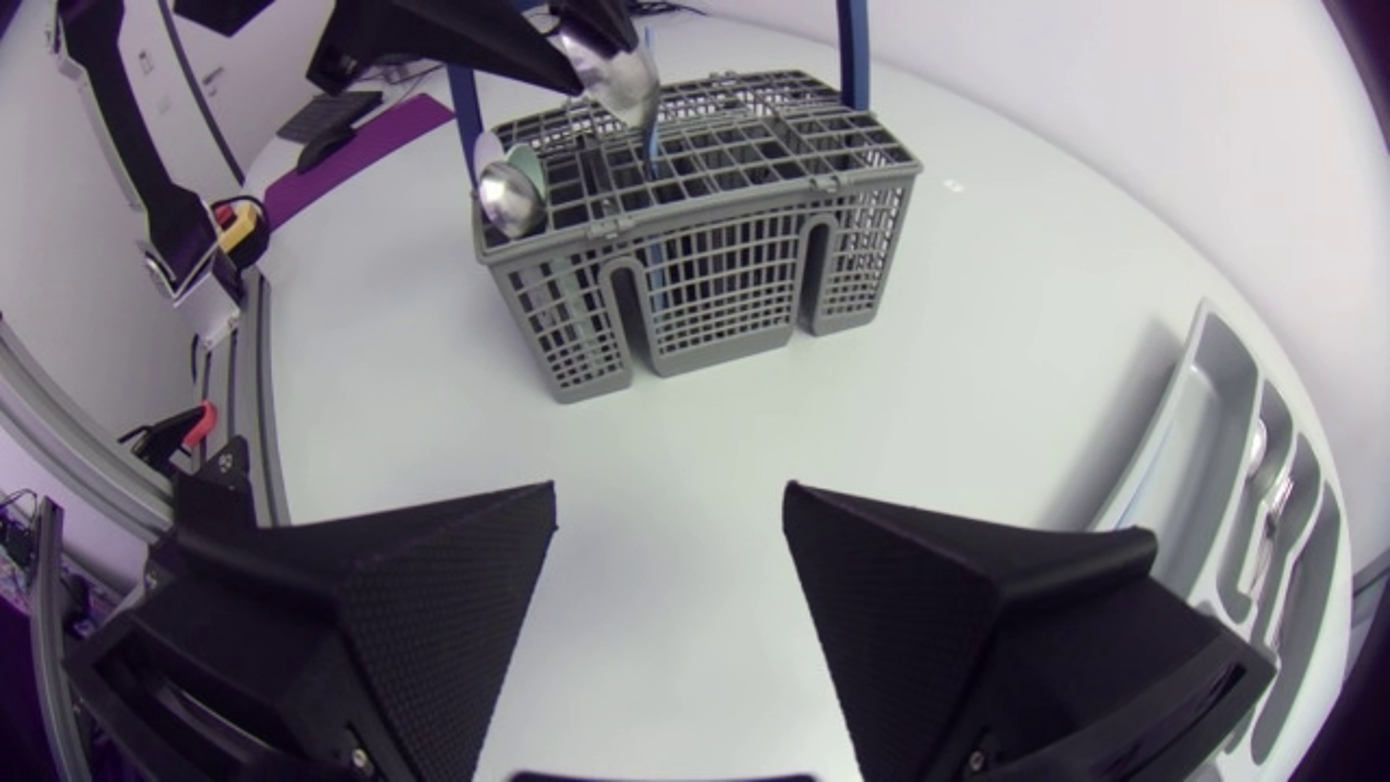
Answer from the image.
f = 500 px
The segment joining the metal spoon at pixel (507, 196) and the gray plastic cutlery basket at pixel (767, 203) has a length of 11.2 cm.
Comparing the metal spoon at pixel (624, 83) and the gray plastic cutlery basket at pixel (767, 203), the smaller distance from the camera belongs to the metal spoon.
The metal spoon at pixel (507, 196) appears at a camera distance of 18.7 cm.
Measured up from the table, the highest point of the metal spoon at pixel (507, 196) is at 14.7 cm.
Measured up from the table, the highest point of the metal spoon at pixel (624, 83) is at 20.2 cm.
